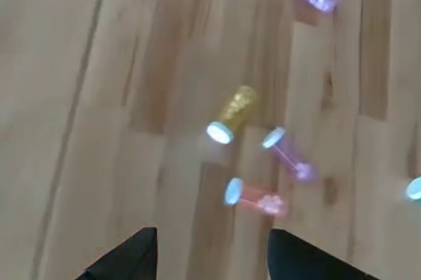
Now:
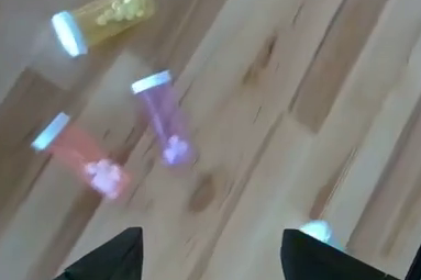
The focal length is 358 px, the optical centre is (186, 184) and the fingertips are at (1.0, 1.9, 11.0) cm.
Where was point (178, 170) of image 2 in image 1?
[309, 182]
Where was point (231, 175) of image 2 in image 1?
[343, 171]
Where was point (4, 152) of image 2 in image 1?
[210, 215]
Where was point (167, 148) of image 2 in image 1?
[298, 172]
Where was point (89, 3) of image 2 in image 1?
[222, 111]
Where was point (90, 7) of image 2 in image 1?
[222, 112]
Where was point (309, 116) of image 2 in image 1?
[375, 111]
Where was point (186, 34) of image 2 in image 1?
[276, 99]
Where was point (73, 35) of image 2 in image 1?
[224, 132]
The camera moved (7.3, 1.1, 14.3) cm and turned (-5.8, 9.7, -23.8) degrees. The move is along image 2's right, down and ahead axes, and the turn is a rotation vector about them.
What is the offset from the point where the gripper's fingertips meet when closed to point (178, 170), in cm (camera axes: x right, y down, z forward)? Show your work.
Same point in image 1: (309, 182)
Lens distortion: small
Corrected for the turn = (309, 182) rotated by (5.8, -9.7, 23.8) degrees = (244, 183)
Parallax in x = 244 - 178 = 66 px
Pixels from centre = 244 - 186 = 58 px
Depth = (focal length * move right - pixels from centre * move ahead) / parallax = (358 * 7.3 - 58 * 14.3) / 66 = (2613.4 - 829.4) / 66 = 1784 / 66 = 27.0 cm
Right of the camera = (x - centre x) * depth / focal length = (178 - 186) * 27.0 / 358 = -0.6 cm
Down from the camera = (y - centre y) * depth / focal length = (170 - 184) * 27.0 / 358 = -1.1 cm
From the fingertips = (right, down, depth) - fingertips = (-0.6, -1.1, 27.0) - (1.0, 1.9, 11.0) = (-1.6, -3.0, 16.0) cm
Is that point where the fingertips would close? no
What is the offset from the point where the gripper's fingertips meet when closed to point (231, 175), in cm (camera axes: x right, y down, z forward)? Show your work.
Same point in image 1: (343, 171)
Lens distortion: small
Corrected for the turn = (343, 171) rotated by (5.8, -9.7, 23.8) degrees = (276, 186)
Parallax in x = 276 - 231 = 45 px
Pixels from centre = 276 - 186 = 90 px
Depth = (focal length * move right - pixels from centre * move ahead) / parallax = (358 * 7.3 - 90 * 14.3) / 45 = (2613.4 - 1287) / 45 = 1326.4 / 45 = 29.5 cm
Right of the camera = (x - centre x) * depth / focal length = (231 - 186) * 29.5 / 358 = 3.7 cm
Down from the camera = (y - centre y) * depth / focal length = (175 - 184) * 29.5 / 358 = -0.7 cm
From the fingertips = (right, down, depth) - fingertips = (3.7, -0.7, 29.5) - (1.0, 1.9, 11.0) = (2.7, -2.6, 18.5) cm
Is that point where the fingertips would close? no
